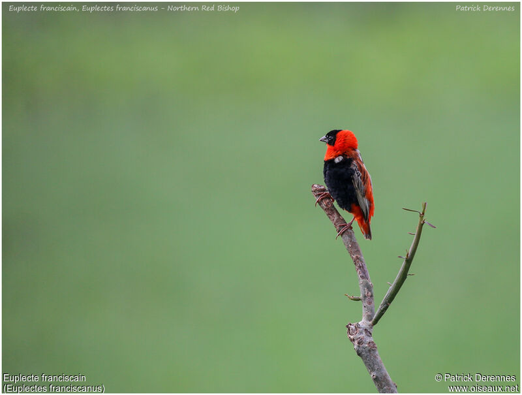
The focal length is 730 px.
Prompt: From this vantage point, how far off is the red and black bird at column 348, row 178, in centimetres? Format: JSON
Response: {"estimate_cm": 68.0}

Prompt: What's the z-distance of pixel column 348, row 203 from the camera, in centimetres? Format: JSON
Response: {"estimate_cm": 68.5}

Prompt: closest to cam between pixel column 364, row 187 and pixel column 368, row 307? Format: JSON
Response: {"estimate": "pixel column 368, row 307"}

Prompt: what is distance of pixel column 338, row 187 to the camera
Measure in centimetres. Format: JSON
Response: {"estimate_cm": 68.0}

